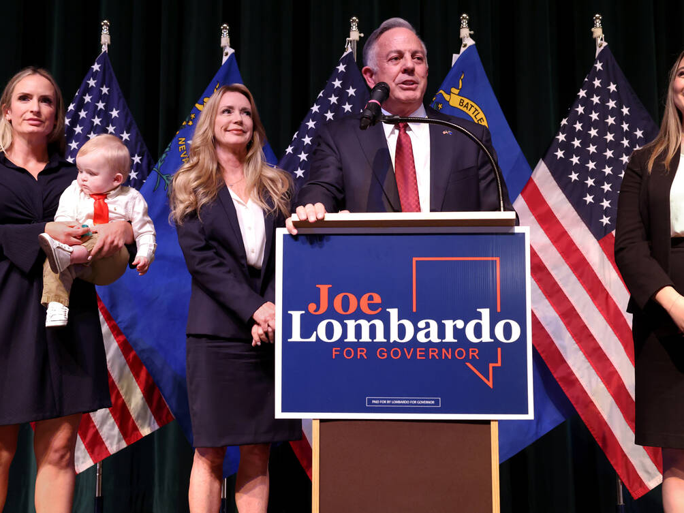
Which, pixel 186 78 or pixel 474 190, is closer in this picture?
pixel 474 190

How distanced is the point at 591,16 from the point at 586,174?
112 centimetres

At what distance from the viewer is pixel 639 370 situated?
2223 mm

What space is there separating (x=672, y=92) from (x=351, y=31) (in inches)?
66.4

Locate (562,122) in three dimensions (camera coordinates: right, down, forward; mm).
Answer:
(1042, -634, 3367)

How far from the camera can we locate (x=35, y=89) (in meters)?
2.59

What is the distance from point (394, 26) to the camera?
2.60 m

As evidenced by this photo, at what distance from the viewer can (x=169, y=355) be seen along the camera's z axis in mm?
3319

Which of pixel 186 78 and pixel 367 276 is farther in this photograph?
pixel 186 78

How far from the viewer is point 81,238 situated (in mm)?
2392

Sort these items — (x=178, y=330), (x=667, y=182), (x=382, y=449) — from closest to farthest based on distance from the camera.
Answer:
1. (x=382, y=449)
2. (x=667, y=182)
3. (x=178, y=330)

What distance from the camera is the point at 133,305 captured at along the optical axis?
332 centimetres

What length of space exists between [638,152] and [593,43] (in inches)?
67.0

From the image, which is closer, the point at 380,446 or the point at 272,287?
the point at 380,446

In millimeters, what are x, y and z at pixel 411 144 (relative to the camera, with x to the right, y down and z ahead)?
(235, -376, 2407)

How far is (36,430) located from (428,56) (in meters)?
2.65

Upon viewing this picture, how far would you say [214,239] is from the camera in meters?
2.54

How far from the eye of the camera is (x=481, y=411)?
165 cm

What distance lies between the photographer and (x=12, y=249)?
2.38 metres

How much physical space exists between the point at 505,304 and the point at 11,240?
1.64m

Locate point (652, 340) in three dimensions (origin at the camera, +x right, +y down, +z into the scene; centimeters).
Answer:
(95, 26, 218)

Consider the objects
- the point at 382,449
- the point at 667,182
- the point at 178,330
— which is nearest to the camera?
the point at 382,449

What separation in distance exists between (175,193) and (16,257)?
0.57m
